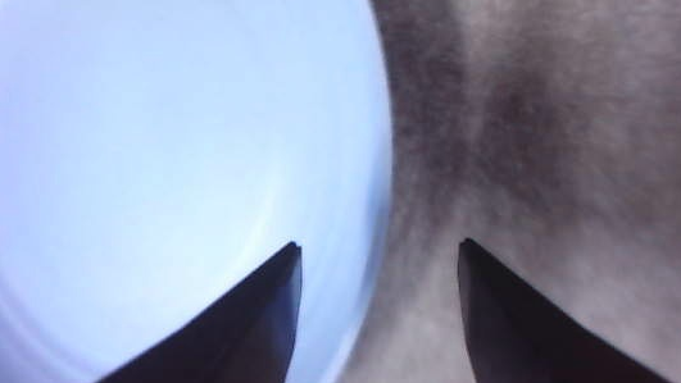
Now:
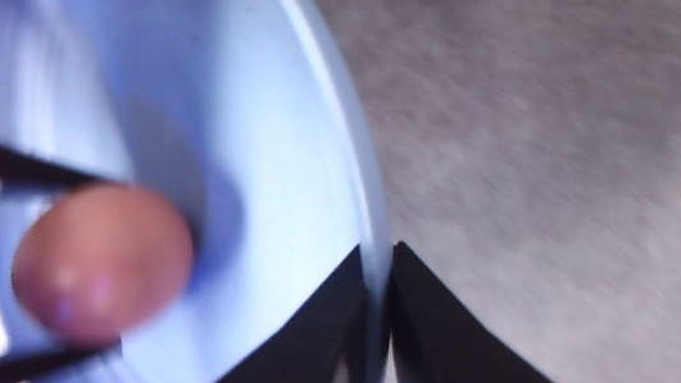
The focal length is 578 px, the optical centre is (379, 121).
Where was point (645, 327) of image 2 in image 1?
hidden
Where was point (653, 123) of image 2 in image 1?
[501, 78]
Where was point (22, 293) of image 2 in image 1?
out of view
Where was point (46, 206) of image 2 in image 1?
out of view
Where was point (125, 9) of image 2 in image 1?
out of view
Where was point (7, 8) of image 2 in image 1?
out of view
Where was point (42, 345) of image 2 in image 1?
out of view
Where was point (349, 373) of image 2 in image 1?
on the gripper
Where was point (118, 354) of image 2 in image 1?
out of view
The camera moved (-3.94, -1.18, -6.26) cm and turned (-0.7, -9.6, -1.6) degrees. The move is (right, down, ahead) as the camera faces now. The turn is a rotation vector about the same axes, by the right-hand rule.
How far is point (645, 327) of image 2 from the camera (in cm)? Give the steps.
Match in image 1: hidden, so can't triangulate
Depth ≈ 19.8 cm
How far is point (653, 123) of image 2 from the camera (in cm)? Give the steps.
Match in image 1: (501, 78)
Lens distortion: small
Without the rotation = (501, 78) rotated by (0.7, 9.6, 1.6) degrees = (608, 73)
Parallax in y = 73 − 123 = -50 px
Pixels from centre = 73 − 121 = -48 px
Depth = (focal length × move down − pixels from centre × move ahead) / parallax = (578 × (-1.18) − (-48) × (-6.26)) / (-50) = (-682.04 − 300.48) / (-50) = -982.52 / (-50) = 19.7 cm
